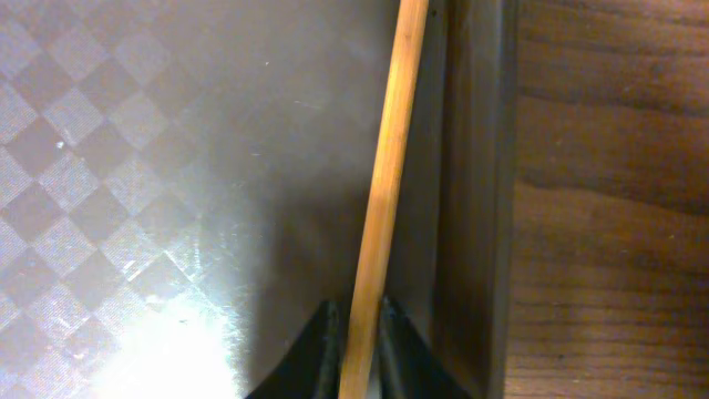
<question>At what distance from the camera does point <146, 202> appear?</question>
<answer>9.8 cm.</answer>
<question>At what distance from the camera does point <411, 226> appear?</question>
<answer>10.1 cm.</answer>
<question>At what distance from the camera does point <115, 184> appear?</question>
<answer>9.8 cm.</answer>
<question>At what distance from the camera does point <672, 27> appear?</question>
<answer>11.0 cm.</answer>
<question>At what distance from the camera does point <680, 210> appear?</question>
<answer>10.8 cm.</answer>
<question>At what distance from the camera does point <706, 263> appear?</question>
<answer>10.8 cm.</answer>
